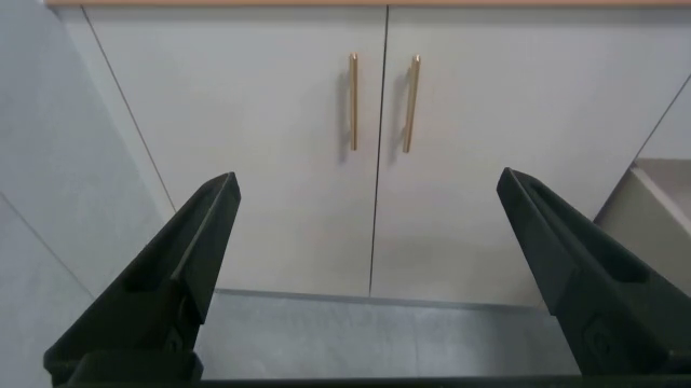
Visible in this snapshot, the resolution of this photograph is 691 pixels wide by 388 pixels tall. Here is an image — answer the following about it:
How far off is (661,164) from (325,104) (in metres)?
0.528

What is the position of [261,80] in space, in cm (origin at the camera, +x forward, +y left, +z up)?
(48.3, 11.3, 16.4)

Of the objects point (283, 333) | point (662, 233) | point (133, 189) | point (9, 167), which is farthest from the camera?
point (283, 333)

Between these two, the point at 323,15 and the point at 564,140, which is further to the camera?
the point at 564,140

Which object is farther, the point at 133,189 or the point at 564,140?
the point at 133,189

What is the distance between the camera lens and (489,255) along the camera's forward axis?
2.369ft

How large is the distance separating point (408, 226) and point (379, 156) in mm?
178

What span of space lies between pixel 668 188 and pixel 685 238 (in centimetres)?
14.4

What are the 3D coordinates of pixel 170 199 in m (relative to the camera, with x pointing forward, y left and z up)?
(0.664, 0.330, -0.002)

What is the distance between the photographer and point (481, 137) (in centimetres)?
52.3

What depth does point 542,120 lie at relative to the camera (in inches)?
19.51

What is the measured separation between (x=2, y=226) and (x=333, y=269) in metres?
0.554

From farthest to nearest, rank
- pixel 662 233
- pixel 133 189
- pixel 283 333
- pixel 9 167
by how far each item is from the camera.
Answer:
pixel 283 333
pixel 133 189
pixel 662 233
pixel 9 167

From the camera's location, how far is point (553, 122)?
49.7cm

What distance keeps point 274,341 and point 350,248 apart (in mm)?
374

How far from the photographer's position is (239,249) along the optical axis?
758 millimetres

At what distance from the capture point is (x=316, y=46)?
0.444 m

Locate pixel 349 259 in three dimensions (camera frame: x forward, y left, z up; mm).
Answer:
(761, -12, -131)

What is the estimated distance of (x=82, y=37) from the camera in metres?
0.461

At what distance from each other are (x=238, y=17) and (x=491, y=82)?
13.15 inches

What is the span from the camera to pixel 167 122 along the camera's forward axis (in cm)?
54.3

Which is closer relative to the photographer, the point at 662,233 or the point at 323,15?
the point at 323,15

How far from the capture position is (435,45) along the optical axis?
433 mm
